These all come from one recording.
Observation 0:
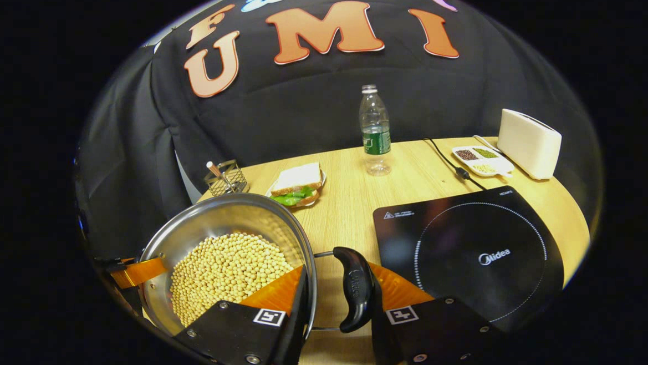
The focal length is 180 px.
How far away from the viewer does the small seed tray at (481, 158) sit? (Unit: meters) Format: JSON {"answer_m": 0.321}
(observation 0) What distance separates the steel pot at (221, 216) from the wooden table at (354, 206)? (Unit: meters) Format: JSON {"answer_m": 0.236}
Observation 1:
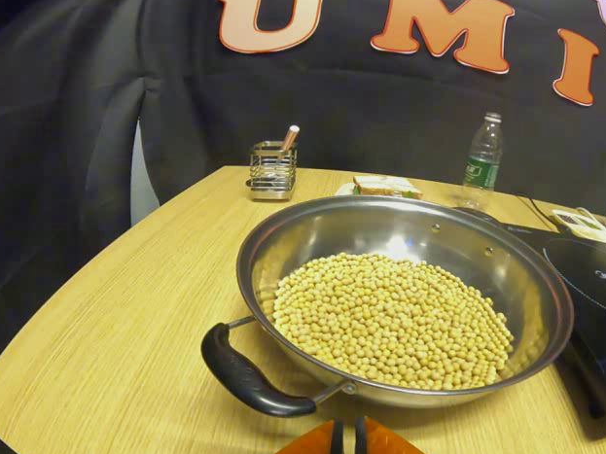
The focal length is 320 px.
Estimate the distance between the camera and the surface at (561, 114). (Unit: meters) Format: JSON {"answer_m": 0.591}
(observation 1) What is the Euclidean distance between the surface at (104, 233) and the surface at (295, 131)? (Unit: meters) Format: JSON {"answer_m": 0.610}
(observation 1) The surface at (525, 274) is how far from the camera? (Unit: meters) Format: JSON {"answer_m": 0.231}
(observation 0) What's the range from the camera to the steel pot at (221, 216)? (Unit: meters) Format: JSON {"answer_m": 0.228}
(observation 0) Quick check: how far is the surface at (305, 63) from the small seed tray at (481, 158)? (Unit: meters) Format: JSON {"answer_m": 0.604}
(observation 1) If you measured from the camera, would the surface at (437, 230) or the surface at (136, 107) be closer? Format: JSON {"answer": "surface at (437, 230)"}
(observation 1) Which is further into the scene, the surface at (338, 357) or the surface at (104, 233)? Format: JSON {"answer": "surface at (104, 233)"}
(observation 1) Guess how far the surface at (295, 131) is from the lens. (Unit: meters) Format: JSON {"answer_m": 0.462}
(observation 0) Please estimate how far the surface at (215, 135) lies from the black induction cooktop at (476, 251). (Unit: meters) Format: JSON {"answer_m": 0.824}
